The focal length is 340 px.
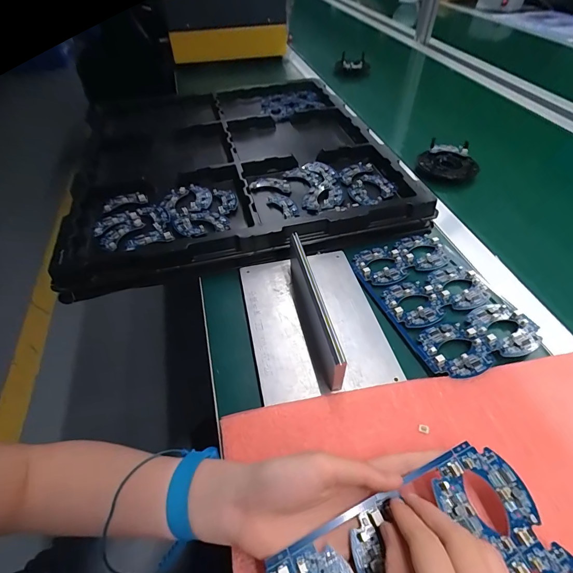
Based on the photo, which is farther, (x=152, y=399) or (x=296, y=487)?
(x=152, y=399)

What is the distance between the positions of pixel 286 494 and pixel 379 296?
9.93 inches

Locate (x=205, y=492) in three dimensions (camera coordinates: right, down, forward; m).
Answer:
(-0.059, 0.149, 0.245)

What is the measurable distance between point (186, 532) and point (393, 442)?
176 millimetres

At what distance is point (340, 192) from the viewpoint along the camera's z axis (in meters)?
0.516

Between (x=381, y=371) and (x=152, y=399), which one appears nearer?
(x=381, y=371)

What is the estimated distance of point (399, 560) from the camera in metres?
0.204

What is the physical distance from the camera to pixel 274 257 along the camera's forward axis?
1.458 feet

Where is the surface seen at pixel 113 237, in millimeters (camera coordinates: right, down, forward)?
(-231, -65, 452)

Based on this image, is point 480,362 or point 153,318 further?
point 153,318

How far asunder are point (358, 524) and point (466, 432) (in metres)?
0.128

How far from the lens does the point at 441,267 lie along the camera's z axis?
43.9 cm

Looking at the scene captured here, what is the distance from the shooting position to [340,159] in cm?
58.7

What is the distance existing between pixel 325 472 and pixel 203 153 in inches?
24.19

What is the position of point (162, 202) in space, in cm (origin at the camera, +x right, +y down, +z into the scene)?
(-18.3, -12.5, 50.2)

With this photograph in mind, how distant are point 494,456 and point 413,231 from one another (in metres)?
0.308

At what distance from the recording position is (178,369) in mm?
516

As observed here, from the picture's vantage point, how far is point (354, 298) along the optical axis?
0.394 metres

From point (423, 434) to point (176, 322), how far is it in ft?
1.095

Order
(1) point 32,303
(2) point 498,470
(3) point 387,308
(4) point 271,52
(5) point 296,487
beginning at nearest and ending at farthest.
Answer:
(5) point 296,487
(2) point 498,470
(3) point 387,308
(4) point 271,52
(1) point 32,303

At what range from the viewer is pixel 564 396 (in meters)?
0.315

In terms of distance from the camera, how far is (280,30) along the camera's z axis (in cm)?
101.1

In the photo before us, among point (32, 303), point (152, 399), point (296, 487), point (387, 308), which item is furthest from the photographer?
point (32, 303)
